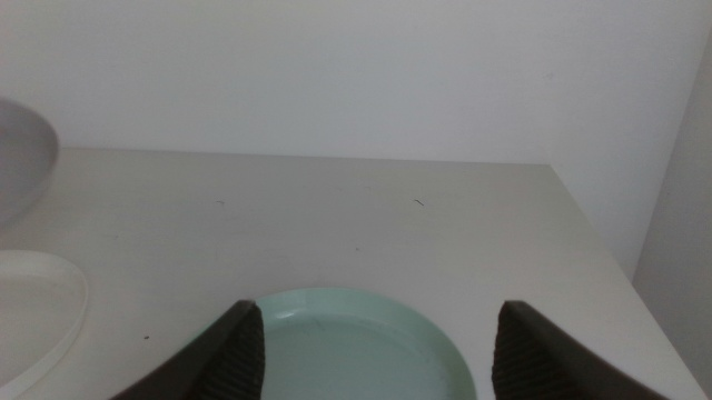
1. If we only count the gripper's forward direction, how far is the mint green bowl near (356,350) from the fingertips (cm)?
About 18.4 cm
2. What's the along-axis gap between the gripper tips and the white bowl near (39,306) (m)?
About 0.228 m
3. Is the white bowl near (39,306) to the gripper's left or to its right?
Left
